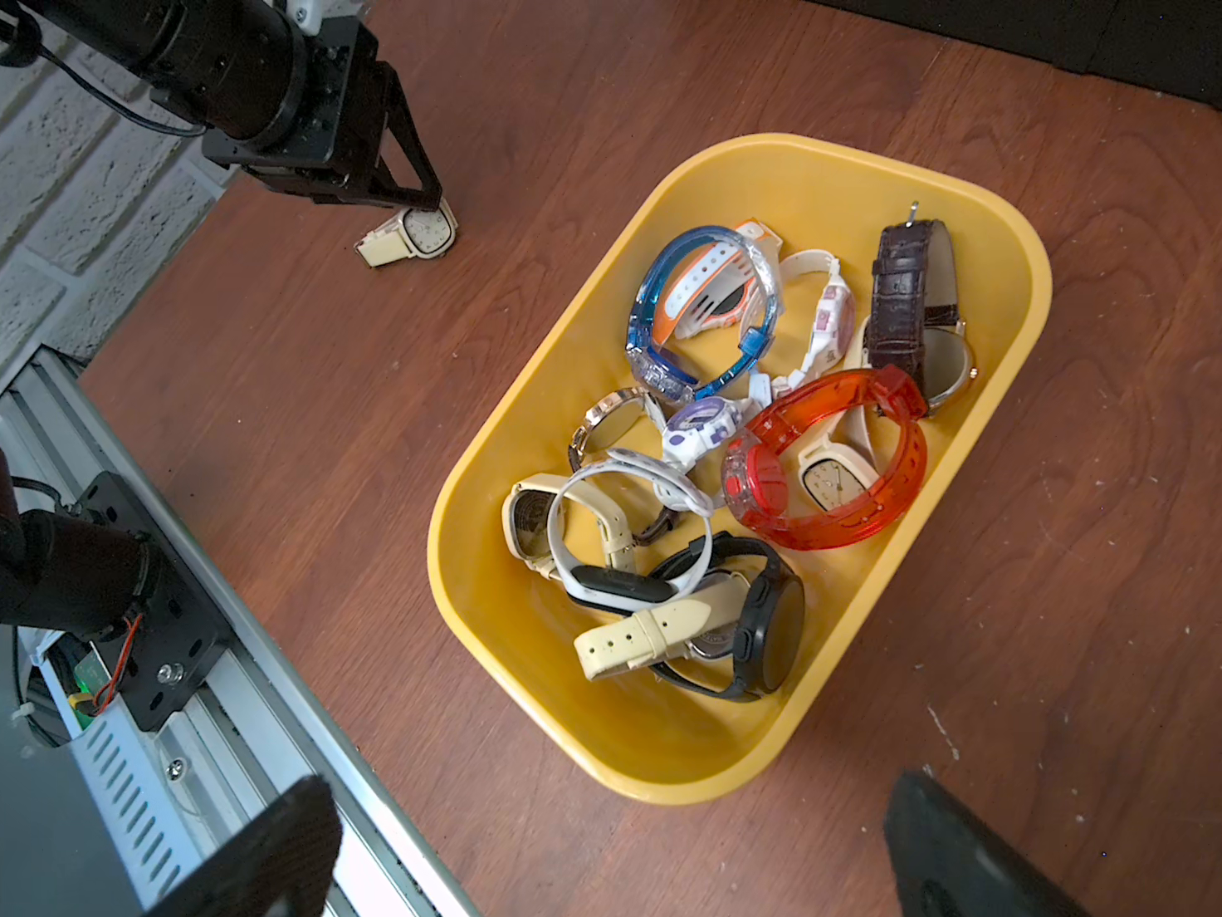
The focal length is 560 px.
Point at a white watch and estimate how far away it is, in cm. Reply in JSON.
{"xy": [417, 233], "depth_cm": 37.9}
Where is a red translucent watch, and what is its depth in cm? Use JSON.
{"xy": [755, 475], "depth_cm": 22.7}
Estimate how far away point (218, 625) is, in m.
0.333
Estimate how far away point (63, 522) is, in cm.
32.1
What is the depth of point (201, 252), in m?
0.487
